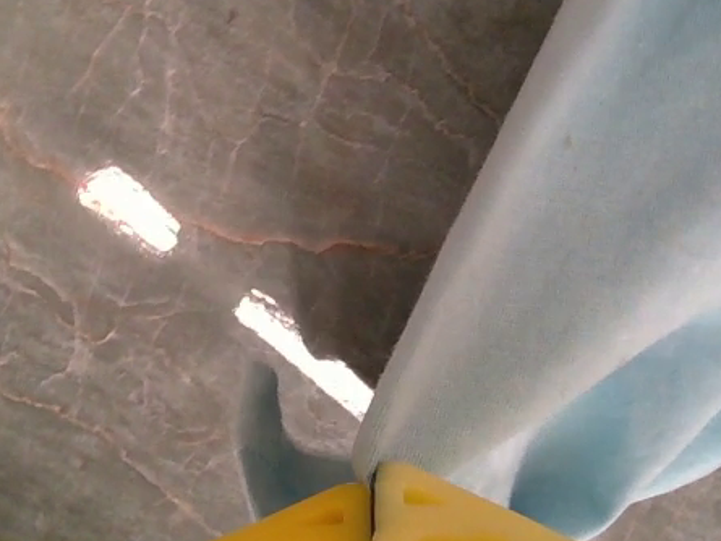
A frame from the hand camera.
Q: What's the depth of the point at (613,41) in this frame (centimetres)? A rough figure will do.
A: 15 cm
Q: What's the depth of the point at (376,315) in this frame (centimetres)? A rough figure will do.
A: 18 cm
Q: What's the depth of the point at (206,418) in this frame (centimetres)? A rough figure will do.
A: 20 cm
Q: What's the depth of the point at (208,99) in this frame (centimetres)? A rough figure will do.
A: 16 cm
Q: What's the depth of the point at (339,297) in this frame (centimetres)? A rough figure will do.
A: 18 cm
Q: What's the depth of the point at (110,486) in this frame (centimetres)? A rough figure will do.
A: 21 cm
